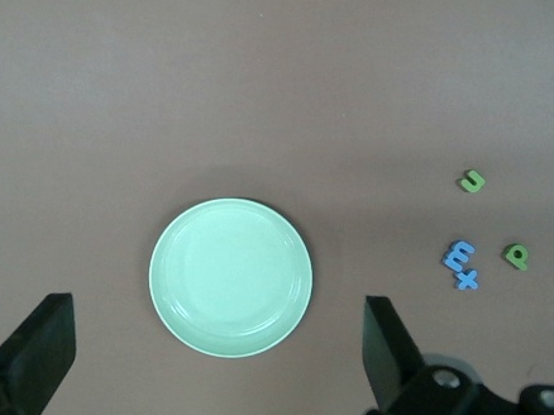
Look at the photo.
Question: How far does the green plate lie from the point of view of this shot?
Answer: 62 cm

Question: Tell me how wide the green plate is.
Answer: 20 cm

